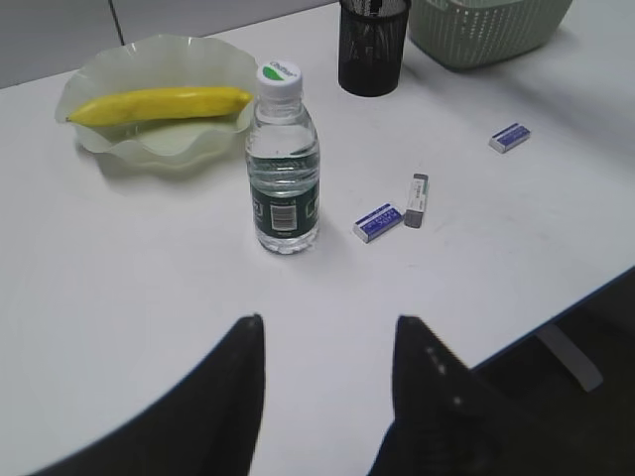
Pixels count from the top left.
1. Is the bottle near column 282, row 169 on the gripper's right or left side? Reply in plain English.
From the hand's current position, the bottle near column 282, row 169 is to the left.
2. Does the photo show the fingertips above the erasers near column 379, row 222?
No.
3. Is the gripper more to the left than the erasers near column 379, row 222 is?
yes
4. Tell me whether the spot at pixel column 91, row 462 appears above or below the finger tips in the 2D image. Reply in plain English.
The spot at pixel column 91, row 462 appears below the finger tips in the 2D image.
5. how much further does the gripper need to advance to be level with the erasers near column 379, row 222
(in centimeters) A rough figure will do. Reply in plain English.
Looking down the gripper's axis, the fingertips are behind the erasers near column 379, row 222 by 32cm.
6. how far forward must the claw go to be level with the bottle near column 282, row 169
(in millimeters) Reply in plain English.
Moving straight along its axis, the tool tip reaches the level of the bottle near column 282, row 169 after 254mm.
